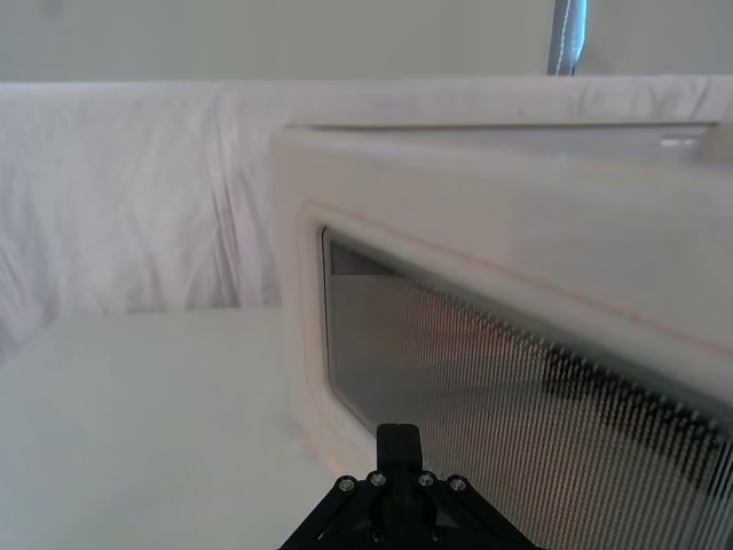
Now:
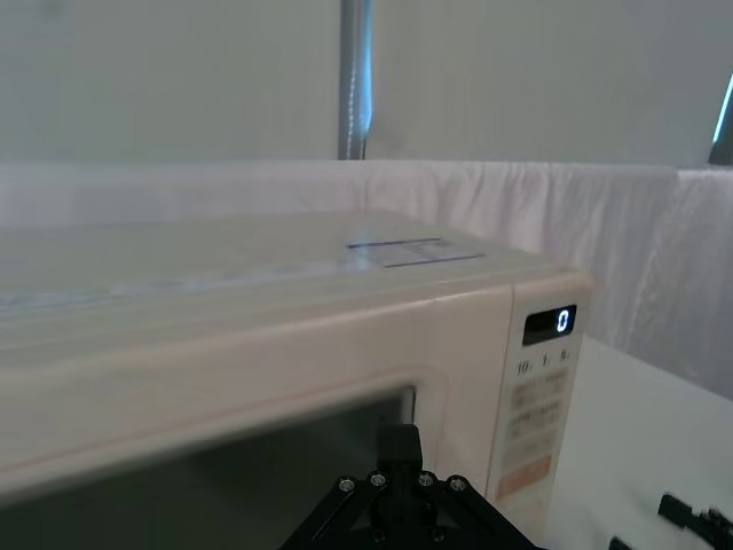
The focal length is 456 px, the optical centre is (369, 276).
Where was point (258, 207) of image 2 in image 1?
[485, 115]
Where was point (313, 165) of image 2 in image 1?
[533, 79]
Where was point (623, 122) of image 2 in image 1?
out of view
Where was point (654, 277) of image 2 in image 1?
out of view
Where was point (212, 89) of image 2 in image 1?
[440, 27]
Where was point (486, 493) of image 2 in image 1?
[691, 315]
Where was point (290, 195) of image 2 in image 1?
[512, 104]
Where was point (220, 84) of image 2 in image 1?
[447, 21]
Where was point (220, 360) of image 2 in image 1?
[516, 140]
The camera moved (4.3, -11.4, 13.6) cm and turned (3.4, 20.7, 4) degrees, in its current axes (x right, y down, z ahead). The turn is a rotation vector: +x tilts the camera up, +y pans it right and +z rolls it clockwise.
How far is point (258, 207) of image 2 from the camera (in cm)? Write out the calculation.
Match in image 1: (485, 115)
Lens distortion: small
Without the rotation = (485, 115) rotated by (-3.4, -20.7, -4) degrees = (307, 146)
Disparity in y = 146 − 207 = -61 px
Pixels from centre = 146 − 276 = -130 px
Depth = (focal length × move down − pixels from centre × move ahead) / disparity = (456 × (-11.4) − (-130) × 13.6) / (-61) = (-5198.4 − (-1768)) / (-61) = -3430.4 / (-61) = 56.2 cm
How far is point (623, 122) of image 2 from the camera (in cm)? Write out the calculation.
Match in image 1: out of view, so can't triangulate
Depth ≈ 117.9 cm
